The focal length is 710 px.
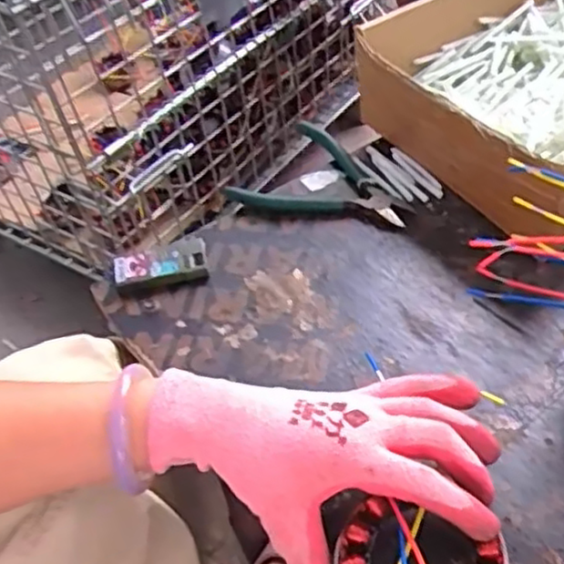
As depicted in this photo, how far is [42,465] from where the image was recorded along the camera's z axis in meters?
0.379

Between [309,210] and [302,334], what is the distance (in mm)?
124

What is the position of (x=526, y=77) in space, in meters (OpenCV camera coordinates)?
(0.213, -0.177, 0.598)

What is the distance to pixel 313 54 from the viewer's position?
1.300 meters

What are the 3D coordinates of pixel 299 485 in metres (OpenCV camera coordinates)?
(0.010, 0.104, 0.359)

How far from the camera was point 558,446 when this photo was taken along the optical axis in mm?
420

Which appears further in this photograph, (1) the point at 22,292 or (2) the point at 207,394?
(1) the point at 22,292

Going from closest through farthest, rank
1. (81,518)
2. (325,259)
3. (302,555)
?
(302,555)
(81,518)
(325,259)

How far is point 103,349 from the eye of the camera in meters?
0.499

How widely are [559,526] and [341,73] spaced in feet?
3.772

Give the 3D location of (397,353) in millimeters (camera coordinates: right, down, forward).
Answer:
(81, 50, 481)

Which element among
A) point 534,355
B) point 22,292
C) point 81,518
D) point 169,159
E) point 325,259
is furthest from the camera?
point 22,292

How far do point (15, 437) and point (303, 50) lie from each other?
1037mm

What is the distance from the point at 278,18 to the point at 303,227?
0.723 metres

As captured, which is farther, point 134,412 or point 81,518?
point 81,518

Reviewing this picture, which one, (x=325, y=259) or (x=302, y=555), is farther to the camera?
(x=325, y=259)

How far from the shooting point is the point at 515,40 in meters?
0.631

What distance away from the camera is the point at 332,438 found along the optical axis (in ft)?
1.165

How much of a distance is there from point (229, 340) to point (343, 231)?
0.131m

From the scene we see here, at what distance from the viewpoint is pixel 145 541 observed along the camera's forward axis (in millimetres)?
449

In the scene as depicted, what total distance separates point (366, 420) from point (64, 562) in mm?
186

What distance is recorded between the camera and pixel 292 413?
37.0 cm

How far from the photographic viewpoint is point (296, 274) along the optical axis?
0.538 m
